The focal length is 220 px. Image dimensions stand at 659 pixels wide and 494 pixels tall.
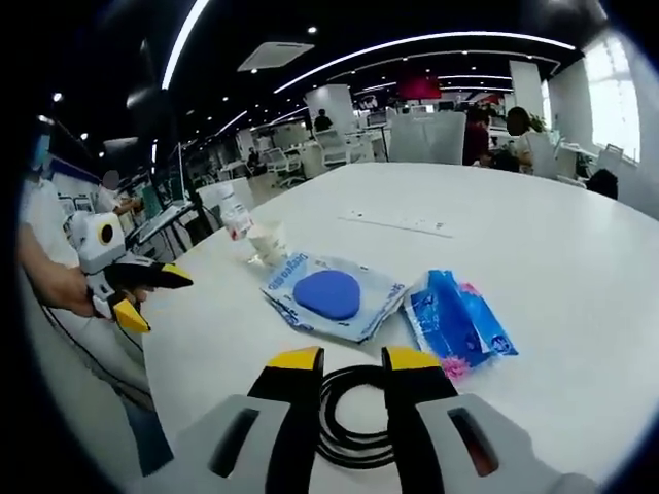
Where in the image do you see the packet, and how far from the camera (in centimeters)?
(331, 296), 30.6 centimeters

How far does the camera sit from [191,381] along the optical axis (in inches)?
8.42

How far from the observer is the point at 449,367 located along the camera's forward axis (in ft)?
0.60

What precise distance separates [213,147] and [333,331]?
623.3 cm

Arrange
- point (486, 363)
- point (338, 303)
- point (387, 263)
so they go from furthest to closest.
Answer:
1. point (387, 263)
2. point (338, 303)
3. point (486, 363)

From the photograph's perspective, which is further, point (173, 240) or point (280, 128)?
point (280, 128)

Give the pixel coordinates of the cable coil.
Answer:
(350,407)

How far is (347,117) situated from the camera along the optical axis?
435.8 cm

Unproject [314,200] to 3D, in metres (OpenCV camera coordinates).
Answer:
(-0.119, -0.177, 0.735)

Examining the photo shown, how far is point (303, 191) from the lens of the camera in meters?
0.86

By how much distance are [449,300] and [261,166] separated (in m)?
5.68

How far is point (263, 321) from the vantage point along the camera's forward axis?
304 millimetres

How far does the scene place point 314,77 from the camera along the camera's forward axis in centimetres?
405.6

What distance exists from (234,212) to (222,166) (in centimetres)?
580.7

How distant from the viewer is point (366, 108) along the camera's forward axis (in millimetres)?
3449

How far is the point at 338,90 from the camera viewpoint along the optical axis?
406.8 centimetres

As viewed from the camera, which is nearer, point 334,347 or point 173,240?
point 334,347

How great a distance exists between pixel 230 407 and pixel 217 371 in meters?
0.25

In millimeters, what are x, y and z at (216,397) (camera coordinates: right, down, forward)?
(-170, 189, 195)
